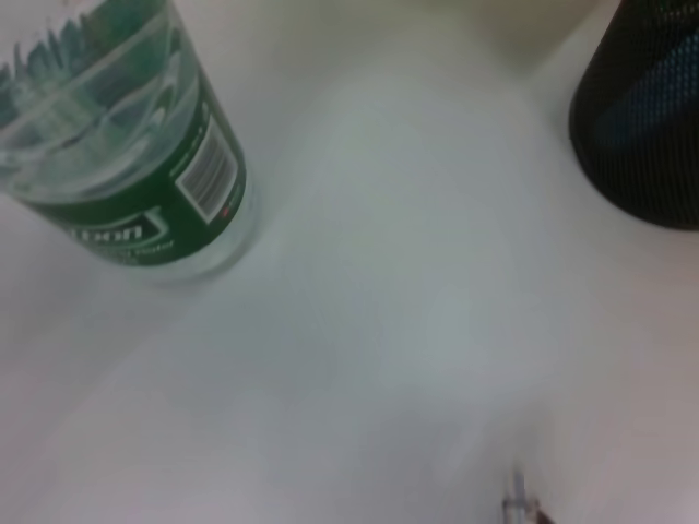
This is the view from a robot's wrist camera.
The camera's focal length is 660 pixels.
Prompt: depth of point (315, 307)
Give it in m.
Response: 0.226 meters

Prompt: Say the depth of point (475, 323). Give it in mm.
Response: 222 millimeters

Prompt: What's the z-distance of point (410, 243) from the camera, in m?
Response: 0.232 meters

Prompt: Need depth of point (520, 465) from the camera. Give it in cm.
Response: 20.8 centimeters

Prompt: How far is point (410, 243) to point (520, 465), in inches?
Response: 3.2 inches

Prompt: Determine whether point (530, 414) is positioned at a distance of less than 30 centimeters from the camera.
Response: yep

